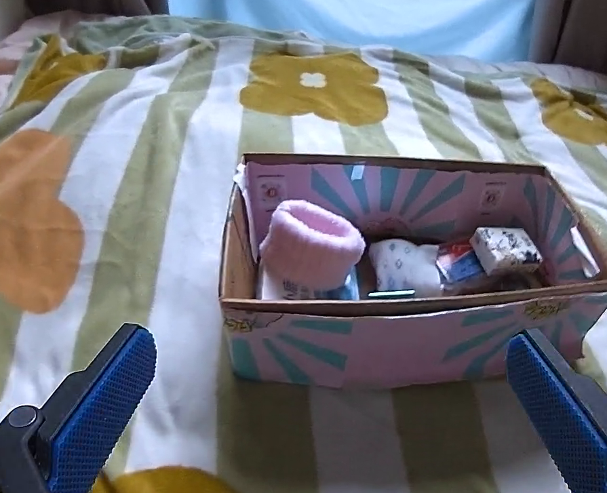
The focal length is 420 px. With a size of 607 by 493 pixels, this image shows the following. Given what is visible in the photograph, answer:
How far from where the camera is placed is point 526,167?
38.2cm

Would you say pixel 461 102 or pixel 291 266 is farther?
pixel 461 102

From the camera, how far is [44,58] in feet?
1.916

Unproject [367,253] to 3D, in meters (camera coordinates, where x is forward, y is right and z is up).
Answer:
(0.414, 0.064, -0.007)

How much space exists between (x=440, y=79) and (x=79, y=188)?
677 millimetres

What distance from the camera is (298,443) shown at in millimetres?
295

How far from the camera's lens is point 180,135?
497 mm

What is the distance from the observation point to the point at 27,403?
0.944ft

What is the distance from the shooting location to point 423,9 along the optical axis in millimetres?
994

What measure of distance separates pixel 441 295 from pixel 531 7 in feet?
3.535

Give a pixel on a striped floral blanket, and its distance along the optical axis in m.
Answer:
(60, 271), 0.368 m

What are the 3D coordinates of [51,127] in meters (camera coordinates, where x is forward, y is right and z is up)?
(0.448, -0.324, 0.143)

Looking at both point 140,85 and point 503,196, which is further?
point 140,85

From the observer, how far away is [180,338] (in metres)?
0.344

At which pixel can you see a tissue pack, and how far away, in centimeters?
[505, 249], 36.0 centimeters

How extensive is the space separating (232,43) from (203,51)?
6.8 centimetres

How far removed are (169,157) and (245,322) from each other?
0.926 ft

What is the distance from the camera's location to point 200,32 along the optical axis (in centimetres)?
76.5

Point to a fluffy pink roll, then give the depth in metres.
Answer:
(310, 247), 0.318 metres

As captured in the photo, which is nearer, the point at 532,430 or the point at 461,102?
the point at 532,430
